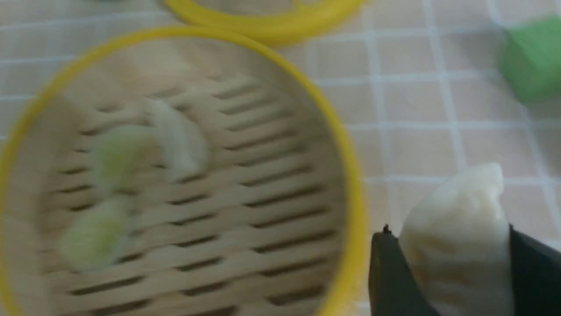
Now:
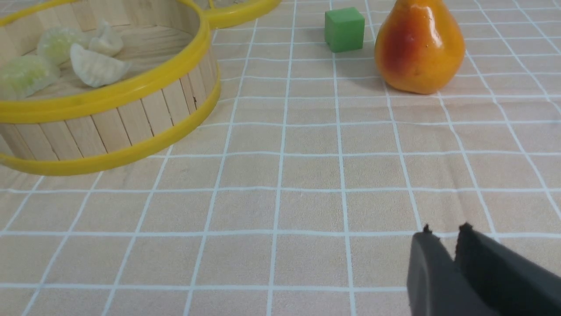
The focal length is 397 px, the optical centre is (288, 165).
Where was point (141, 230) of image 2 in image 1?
out of view
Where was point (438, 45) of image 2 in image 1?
out of view
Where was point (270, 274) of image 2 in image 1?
out of view
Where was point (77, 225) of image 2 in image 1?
out of view
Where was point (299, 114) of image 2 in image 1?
hidden
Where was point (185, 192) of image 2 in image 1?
out of view
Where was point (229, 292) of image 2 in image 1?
out of view
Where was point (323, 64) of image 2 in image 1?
[507, 132]
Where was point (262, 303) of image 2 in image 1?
out of view
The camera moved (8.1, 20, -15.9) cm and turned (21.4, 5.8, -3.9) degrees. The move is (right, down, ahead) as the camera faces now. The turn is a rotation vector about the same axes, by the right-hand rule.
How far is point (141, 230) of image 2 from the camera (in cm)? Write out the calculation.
In image 1: out of view, so can't triangulate
Estimated depth ≈ 27.9 cm
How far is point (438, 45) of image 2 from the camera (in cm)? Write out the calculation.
In image 1: out of view, so can't triangulate
Estimated depth ≈ 34.4 cm
